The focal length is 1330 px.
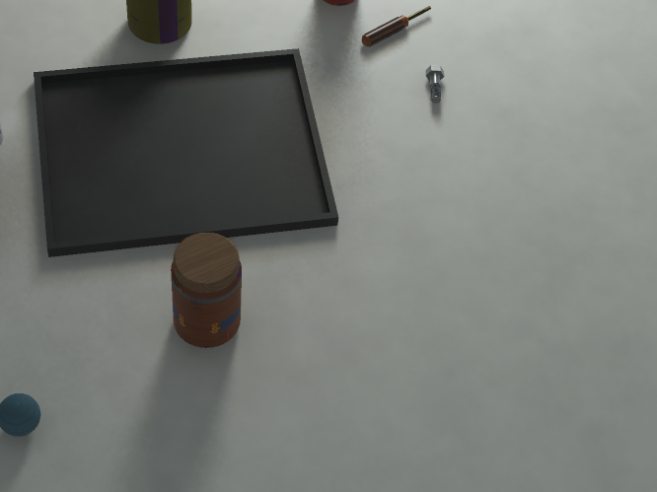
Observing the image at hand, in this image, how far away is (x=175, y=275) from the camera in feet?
4.088

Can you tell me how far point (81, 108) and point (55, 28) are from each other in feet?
0.437

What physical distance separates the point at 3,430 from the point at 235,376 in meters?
0.225

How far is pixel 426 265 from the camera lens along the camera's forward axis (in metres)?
1.389

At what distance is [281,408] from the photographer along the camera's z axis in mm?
1279

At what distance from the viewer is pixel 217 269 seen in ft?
4.044

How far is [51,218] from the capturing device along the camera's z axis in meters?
1.374

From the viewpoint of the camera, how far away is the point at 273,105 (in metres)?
1.500

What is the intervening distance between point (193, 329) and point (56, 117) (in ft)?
1.102

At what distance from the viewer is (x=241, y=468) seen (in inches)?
48.81

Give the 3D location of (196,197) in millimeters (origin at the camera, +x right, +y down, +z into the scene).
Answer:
(-140, -51, 1417)

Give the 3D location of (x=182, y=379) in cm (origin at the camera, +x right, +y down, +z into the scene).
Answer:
(-14.2, 12.9, 129.1)

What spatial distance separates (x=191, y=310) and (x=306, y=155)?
0.281 metres

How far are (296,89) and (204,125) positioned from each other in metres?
0.118

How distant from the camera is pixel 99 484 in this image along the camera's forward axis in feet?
4.005

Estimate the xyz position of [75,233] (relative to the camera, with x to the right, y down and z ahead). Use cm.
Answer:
(-26.2, -1.3, 137.9)

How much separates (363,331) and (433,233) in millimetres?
148

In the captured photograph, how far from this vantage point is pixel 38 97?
4.818ft
